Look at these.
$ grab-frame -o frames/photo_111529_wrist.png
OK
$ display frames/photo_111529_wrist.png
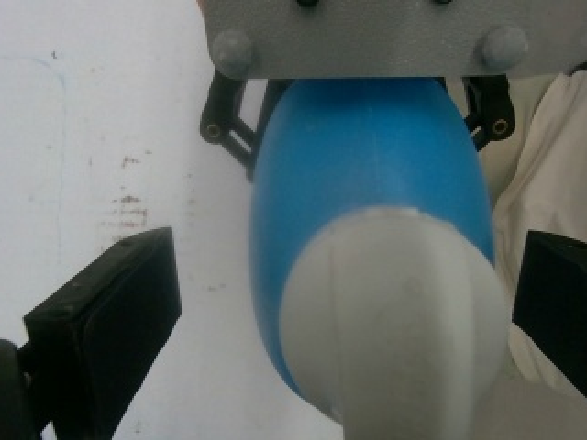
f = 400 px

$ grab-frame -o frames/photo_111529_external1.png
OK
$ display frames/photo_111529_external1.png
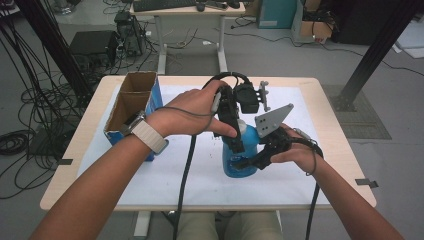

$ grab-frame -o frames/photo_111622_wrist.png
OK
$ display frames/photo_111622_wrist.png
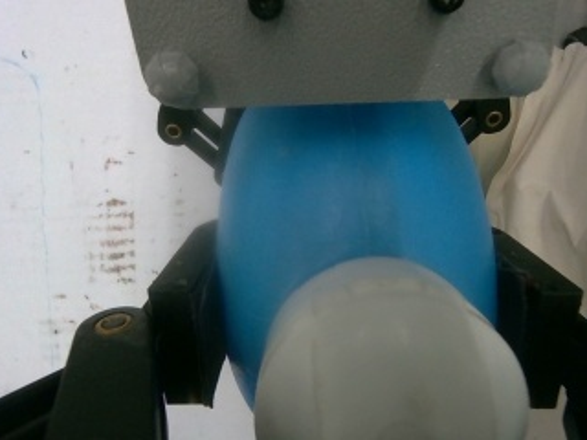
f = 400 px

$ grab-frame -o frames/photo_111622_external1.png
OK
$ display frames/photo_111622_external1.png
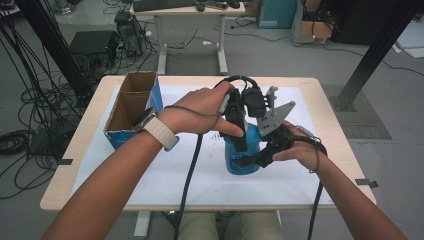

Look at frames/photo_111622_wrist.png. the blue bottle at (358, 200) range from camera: 0.074 meters.
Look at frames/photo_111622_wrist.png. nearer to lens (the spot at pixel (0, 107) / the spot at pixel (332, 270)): The spot at pixel (332, 270).
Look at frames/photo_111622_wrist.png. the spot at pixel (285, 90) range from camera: 0.062 meters.
